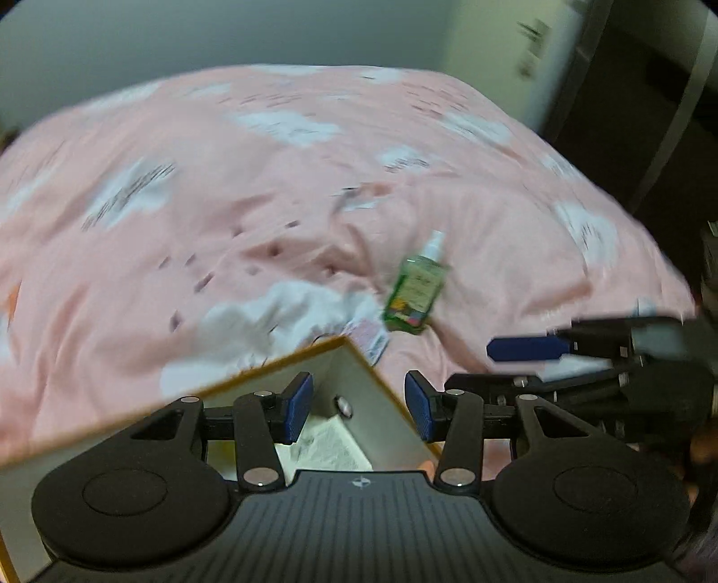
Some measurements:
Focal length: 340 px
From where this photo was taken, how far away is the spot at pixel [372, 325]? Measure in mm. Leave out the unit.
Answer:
358
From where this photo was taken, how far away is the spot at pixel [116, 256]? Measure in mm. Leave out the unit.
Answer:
348
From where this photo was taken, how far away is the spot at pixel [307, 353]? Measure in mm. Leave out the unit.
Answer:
223
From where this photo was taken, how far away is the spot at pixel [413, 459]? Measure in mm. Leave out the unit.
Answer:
216
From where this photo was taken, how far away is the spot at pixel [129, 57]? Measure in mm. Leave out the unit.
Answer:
1059
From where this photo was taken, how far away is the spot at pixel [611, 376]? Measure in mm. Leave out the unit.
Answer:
111
